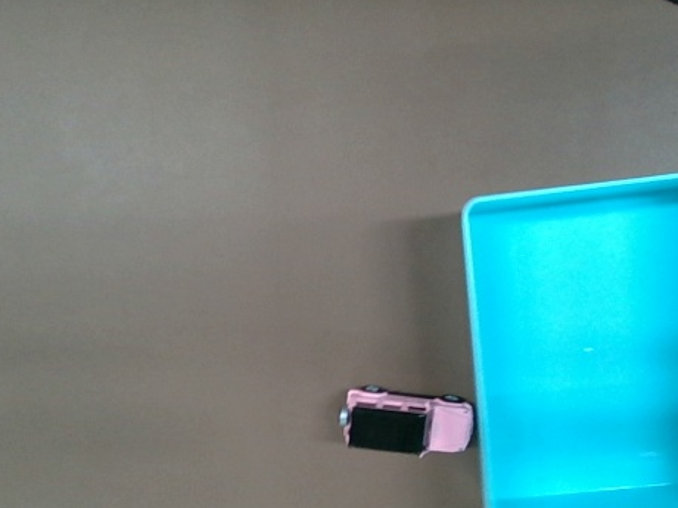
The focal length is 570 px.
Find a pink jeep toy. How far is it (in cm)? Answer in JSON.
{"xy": [382, 420], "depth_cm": 52.7}
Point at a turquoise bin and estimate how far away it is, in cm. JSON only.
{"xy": [625, 298], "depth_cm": 53.7}
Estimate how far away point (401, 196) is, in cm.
52.1
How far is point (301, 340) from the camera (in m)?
0.548
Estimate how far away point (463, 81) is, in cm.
50.4
